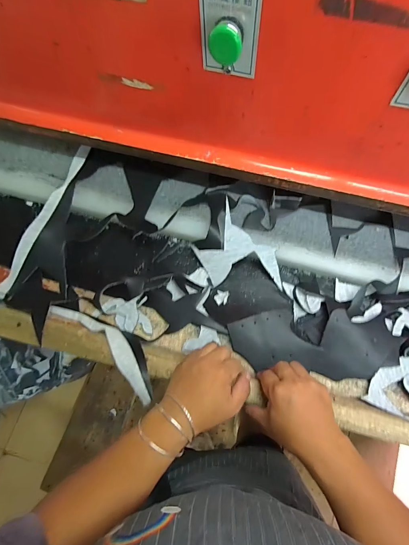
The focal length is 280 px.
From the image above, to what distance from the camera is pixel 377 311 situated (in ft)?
1.473

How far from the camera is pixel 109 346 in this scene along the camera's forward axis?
1.328 feet

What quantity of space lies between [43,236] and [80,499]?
0.389 meters

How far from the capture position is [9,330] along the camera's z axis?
0.423 meters

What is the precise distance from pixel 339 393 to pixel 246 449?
1.056 ft

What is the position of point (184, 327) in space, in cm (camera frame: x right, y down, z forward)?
(-3.1, 8.9, 45.2)

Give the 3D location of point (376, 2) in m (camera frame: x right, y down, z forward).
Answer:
(0.147, -0.229, 0.248)

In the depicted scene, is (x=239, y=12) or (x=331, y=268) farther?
(x=331, y=268)

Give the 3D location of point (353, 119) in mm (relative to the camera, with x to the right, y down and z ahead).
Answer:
(183, -185, 348)

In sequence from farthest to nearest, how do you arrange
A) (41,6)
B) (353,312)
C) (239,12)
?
(353,312) → (41,6) → (239,12)

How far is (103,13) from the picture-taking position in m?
0.331

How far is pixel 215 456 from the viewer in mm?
555

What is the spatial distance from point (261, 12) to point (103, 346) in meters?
0.423

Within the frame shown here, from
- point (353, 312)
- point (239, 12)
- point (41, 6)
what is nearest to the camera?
point (239, 12)

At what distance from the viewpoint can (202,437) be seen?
1.126 meters

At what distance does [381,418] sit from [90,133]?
61.1 cm

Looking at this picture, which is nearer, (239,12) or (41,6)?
(239,12)

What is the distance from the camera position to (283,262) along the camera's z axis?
0.474 metres

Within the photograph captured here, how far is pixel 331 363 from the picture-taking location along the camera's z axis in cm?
41.5

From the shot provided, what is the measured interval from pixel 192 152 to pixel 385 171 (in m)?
0.287

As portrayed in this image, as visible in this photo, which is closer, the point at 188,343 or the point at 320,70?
the point at 320,70

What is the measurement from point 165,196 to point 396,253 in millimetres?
406

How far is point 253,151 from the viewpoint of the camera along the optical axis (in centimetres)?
44.1
